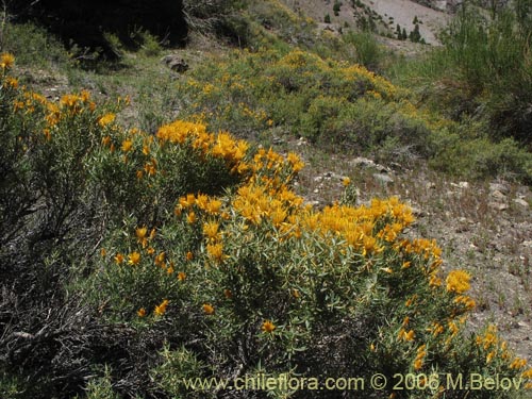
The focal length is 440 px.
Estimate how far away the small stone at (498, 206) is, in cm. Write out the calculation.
Edge pixels: (488, 204), (508, 207)
Real size: about 26.9 cm
Size in the image = sqrt((508 - 488)^2 + (207 - 204)^2) = 20 px
Depth = focal length * real size / size in the image = 440 * 26.9 / 20 = 591.8 cm
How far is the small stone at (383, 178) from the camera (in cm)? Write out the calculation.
Edge pixels: (373, 175), (393, 180)
Real size: about 29.6 cm
Size in the image = sqrt((393 - 373)^2 + (180 - 175)^2) = 21 px
Depth = focal length * real size / size in the image = 440 * 29.6 / 21 = 620.2 cm
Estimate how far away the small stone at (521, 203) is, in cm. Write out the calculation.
Edge pixels: (514, 198), (529, 206)
Real size: about 24.2 cm
Size in the image = sqrt((529 - 514)^2 + (206 - 198)^2) = 17 px
Depth = focal length * real size / size in the image = 440 * 24.2 / 17 = 626.4 cm
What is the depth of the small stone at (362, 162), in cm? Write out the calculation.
Edge pixels: (350, 161), (375, 163)
Real size: about 38.5 cm
Size in the image = sqrt((375 - 350)^2 + (163 - 161)^2) = 25 px
Depth = focal length * real size / size in the image = 440 * 38.5 / 25 = 677.6 cm
